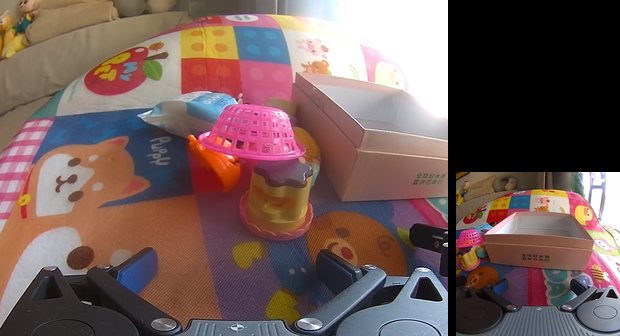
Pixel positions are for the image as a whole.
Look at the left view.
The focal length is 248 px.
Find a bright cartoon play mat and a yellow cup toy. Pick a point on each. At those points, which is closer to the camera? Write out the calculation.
Bright cartoon play mat: pixel (102, 206), depth ≈ 19.3 cm
Yellow cup toy: pixel (278, 202), depth ≈ 16.1 cm
Compare the depths: 16.1 < 19.3
Closer to the camera: yellow cup toy
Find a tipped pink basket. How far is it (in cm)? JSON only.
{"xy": [252, 133], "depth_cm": 16.3}
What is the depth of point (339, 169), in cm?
20.2
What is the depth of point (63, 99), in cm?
30.0
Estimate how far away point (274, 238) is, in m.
0.167
